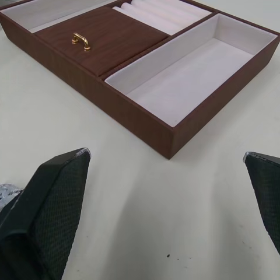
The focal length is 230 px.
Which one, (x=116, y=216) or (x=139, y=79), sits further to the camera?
(x=139, y=79)

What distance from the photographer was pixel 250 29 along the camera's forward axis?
0.205 meters

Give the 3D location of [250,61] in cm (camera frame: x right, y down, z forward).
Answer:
(8.5, -6.0, 16.9)

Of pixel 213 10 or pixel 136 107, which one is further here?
pixel 213 10

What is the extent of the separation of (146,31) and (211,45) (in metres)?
0.079

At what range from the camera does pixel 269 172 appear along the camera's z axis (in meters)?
0.082

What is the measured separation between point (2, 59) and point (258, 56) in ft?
0.735

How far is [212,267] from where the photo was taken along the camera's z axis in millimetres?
106

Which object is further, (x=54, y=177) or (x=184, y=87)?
(x=184, y=87)

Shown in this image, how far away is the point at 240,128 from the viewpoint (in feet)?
0.529

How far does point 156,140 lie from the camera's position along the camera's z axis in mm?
141

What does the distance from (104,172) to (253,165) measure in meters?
0.082

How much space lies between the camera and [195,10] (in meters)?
0.221

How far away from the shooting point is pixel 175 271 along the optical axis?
0.346 feet

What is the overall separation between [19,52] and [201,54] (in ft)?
0.575

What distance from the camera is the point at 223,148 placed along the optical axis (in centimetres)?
15.0

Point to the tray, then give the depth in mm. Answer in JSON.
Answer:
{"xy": [140, 58], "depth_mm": 167}

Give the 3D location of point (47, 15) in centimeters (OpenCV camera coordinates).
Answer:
(-9.8, -13.2, 24.4)
